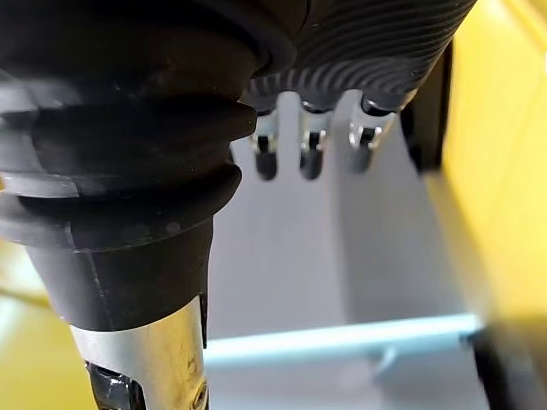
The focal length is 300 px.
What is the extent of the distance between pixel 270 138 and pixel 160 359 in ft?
0.433

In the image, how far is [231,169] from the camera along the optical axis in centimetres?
7.2

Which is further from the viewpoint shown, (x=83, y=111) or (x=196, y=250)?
(x=196, y=250)

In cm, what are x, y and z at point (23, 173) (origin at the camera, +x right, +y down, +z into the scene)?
(-4.3, -0.5, 5.1)

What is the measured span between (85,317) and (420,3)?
10.6cm

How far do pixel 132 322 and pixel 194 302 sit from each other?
1.5cm

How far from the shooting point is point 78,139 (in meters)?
0.047

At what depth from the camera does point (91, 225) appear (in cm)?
5.4

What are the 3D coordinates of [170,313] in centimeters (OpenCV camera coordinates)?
(-2.6, 2.7, 7.4)

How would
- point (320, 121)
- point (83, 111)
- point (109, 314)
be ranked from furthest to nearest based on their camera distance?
point (320, 121) > point (109, 314) > point (83, 111)

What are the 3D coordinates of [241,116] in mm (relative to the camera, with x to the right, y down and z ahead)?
(-7, -19, 65)

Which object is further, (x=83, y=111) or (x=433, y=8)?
(x=433, y=8)

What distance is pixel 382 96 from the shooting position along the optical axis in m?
0.116

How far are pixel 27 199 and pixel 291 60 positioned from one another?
60 mm

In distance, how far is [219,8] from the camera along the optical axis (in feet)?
0.158

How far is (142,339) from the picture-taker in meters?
0.073

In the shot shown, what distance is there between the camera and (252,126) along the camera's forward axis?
7.1 cm

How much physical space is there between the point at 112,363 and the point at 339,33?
0.100 meters

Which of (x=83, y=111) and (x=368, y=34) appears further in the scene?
(x=368, y=34)

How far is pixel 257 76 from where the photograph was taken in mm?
72

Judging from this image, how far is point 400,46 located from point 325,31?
2.5cm

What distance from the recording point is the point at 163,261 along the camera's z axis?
0.066 meters

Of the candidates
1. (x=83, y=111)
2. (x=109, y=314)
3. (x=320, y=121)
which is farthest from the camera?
(x=320, y=121)
